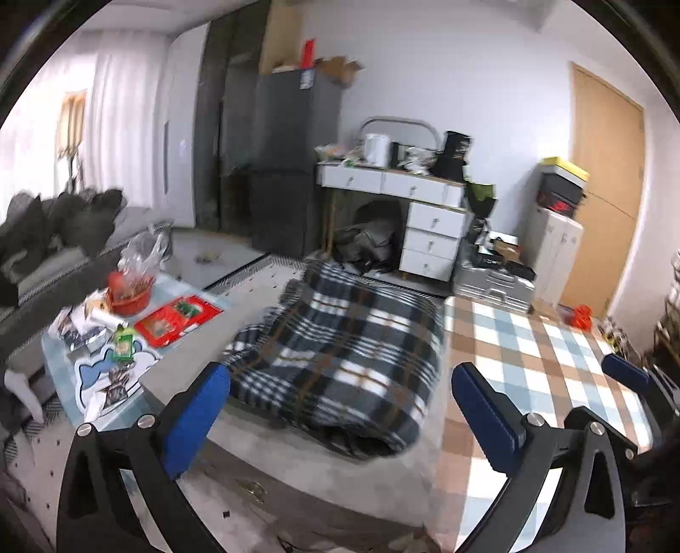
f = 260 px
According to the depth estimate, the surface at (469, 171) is 5 feet from the camera.
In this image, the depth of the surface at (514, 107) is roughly 4 feet.
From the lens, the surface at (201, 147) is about 5 feet away.
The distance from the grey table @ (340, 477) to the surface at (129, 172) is 9 feet.
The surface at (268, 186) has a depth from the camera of 5 feet.
